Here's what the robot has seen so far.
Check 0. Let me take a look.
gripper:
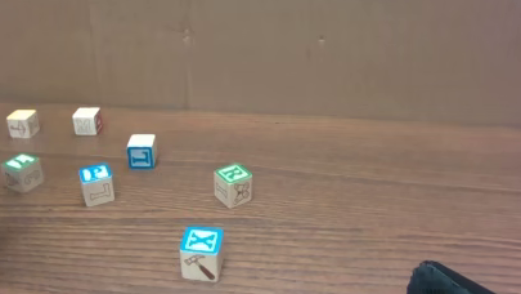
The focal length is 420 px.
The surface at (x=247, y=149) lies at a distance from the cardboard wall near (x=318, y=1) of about 0.217 m.
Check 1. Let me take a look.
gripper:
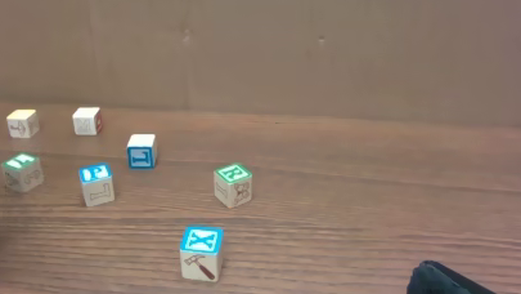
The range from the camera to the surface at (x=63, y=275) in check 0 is 0.333 m.
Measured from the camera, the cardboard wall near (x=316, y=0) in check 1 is 0.553 m away.
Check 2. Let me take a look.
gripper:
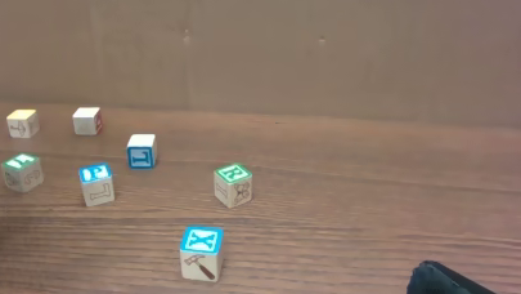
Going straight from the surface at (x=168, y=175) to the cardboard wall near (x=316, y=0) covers 0.298 m.
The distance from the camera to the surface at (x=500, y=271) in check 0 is 0.366 m.
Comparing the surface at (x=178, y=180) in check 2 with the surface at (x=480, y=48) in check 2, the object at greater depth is the surface at (x=480, y=48) in check 2.
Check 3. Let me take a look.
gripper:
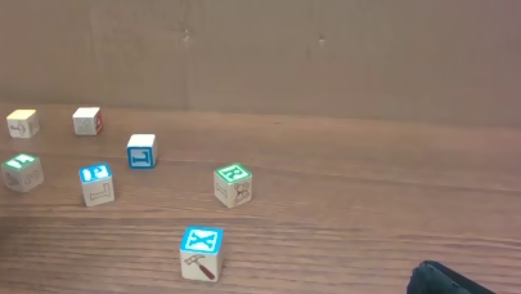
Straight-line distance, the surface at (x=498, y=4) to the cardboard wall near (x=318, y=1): 0.217 m.
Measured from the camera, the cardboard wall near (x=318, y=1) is 0.554 m away.
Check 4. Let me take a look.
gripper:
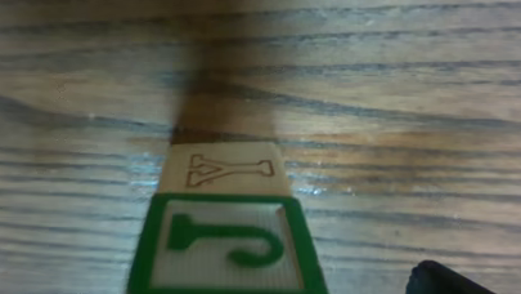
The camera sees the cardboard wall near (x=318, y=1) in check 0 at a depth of 0.554 m.
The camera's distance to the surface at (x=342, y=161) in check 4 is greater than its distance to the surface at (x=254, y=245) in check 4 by 0.048 m.
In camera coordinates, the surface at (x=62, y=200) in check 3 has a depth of 0.422 m.
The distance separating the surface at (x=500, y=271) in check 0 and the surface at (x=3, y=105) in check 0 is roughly 0.700 m.
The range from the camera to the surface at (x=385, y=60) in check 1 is 0.585 m.
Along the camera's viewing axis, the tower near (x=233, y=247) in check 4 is 0.070 m out.
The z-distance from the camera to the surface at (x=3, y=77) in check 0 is 0.649 m.
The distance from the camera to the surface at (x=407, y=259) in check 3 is 0.372 m.
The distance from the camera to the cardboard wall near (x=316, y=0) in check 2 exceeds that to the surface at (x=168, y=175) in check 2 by 0.077 m.
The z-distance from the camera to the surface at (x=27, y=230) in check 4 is 0.119 m.
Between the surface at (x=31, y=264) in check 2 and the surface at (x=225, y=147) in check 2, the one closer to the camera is the surface at (x=31, y=264) in check 2.
